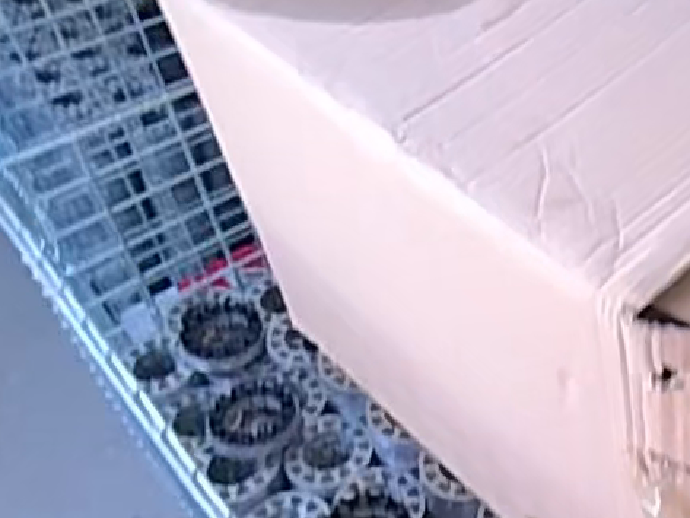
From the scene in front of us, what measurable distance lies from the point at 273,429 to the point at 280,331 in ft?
0.421

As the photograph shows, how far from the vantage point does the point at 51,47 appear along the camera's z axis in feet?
4.782

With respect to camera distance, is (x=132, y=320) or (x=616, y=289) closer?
(x=616, y=289)

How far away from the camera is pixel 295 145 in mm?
704

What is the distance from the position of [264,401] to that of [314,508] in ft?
0.434

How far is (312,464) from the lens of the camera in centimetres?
96.6

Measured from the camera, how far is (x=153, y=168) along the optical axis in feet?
5.161

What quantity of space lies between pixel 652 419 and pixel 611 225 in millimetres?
105

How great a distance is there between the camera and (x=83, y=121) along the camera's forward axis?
59.48 inches

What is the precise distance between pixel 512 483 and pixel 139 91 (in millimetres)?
1025

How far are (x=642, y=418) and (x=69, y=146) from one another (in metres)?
1.197

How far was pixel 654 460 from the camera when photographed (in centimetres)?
47.2

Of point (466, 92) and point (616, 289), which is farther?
point (466, 92)

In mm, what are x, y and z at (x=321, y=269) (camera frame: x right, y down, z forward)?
(-11, 9, 836)

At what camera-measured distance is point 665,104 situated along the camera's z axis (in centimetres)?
49.3

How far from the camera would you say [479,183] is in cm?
49.9

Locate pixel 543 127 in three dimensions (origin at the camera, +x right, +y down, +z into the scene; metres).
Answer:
(0.115, -0.076, 0.514)

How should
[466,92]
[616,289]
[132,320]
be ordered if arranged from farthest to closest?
[132,320] → [466,92] → [616,289]

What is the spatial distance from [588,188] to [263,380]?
62.9 centimetres

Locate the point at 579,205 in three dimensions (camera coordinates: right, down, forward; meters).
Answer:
(0.123, -0.029, 0.464)

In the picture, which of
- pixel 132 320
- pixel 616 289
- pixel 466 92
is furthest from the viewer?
pixel 132 320

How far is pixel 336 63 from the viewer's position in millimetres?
606
